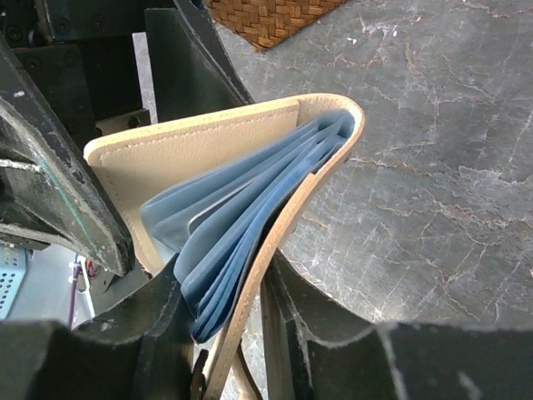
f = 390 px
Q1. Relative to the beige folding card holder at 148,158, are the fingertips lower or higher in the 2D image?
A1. lower

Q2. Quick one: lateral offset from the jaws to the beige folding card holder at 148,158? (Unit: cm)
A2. left 2.0 centimeters

